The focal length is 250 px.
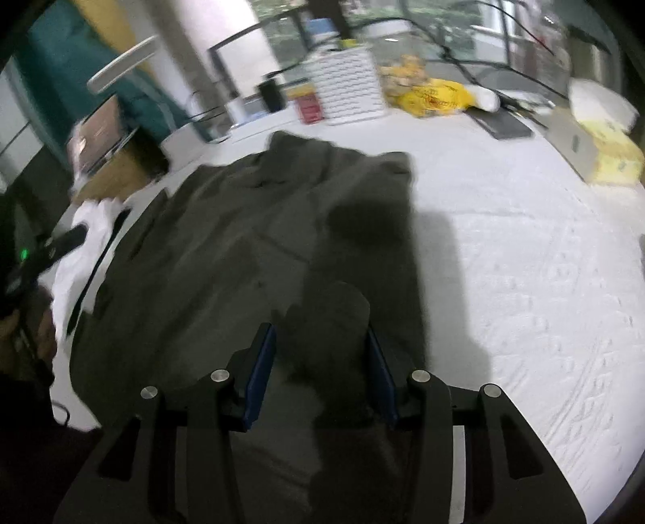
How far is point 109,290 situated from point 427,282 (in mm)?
403

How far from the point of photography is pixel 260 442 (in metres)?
0.115

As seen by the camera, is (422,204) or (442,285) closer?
(442,285)

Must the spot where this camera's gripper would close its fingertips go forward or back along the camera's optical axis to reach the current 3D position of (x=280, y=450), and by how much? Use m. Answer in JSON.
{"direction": "back", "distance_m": 0.019}

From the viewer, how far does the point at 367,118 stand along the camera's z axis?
31.4cm

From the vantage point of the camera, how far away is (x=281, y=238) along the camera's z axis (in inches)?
7.94

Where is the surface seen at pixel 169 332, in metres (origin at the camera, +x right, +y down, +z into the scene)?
(-0.137, 0.063, 0.192)

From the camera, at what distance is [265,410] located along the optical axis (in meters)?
0.126

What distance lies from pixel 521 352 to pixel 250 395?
14.5 cm

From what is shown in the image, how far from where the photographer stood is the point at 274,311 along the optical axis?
0.540 feet

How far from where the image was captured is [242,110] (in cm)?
41.5

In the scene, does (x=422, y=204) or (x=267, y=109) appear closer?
(x=422, y=204)

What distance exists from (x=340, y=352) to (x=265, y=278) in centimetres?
8.9

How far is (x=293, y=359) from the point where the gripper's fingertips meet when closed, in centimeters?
2.6

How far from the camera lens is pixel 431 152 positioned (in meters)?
0.227

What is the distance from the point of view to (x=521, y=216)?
0.486ft

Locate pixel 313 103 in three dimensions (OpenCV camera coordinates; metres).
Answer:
(-0.009, -0.256, 0.340)

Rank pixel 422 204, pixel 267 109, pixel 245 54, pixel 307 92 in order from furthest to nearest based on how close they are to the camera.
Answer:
pixel 245 54
pixel 267 109
pixel 307 92
pixel 422 204

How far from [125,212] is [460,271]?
0.632 metres

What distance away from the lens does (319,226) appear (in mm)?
191

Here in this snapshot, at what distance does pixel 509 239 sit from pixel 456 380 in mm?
109

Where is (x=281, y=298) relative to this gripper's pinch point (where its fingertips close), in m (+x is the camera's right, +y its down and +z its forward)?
(-0.027, -0.012, 0.039)

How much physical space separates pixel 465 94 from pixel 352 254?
0.905 feet

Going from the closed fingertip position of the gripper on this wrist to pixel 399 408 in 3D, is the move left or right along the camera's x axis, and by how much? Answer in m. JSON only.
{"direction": "right", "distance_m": 0.024}

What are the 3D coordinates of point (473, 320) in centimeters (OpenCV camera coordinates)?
(9.3, 3.5, 12.8)

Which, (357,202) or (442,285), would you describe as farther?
(357,202)

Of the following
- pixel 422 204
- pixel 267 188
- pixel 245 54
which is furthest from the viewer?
pixel 245 54
